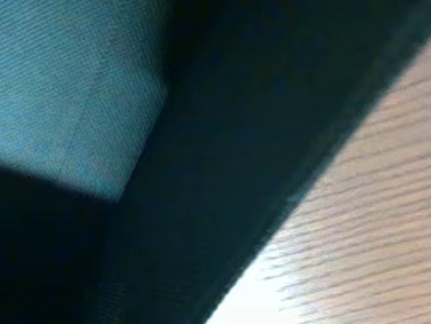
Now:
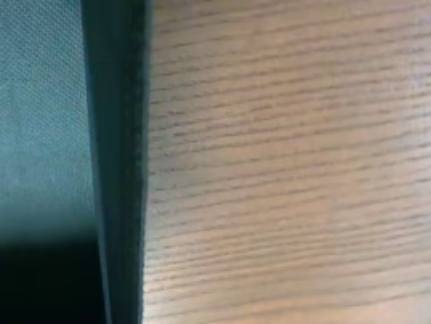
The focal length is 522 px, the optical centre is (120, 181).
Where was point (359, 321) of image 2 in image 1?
out of view
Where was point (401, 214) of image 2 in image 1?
out of view
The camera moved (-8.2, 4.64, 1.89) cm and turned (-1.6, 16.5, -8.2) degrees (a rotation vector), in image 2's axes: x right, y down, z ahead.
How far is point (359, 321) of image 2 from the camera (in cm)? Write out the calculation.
Match in image 1: out of view, so can't triangulate
Estimated depth ≈ 22.2 cm
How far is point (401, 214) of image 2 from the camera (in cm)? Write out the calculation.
Match in image 1: out of view, so can't triangulate
Estimated depth ≈ 18.4 cm
